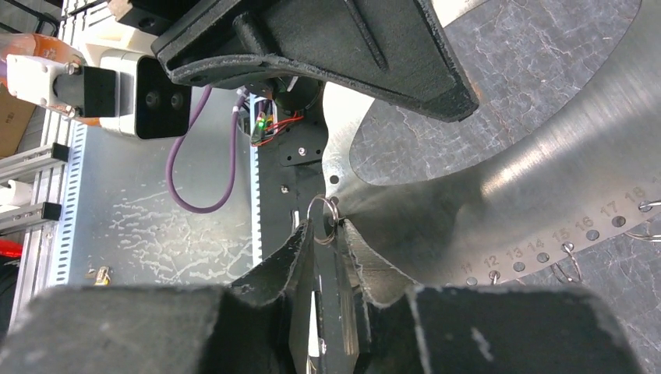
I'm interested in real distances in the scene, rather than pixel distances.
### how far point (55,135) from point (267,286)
about 75.3 centimeters

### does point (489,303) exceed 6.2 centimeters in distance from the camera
no

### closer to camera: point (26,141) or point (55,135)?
point (55,135)

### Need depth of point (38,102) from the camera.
about 14.6 centimeters

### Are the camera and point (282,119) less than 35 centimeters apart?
no

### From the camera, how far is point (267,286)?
about 7.6 centimeters

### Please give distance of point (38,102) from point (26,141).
about 248.8 centimeters

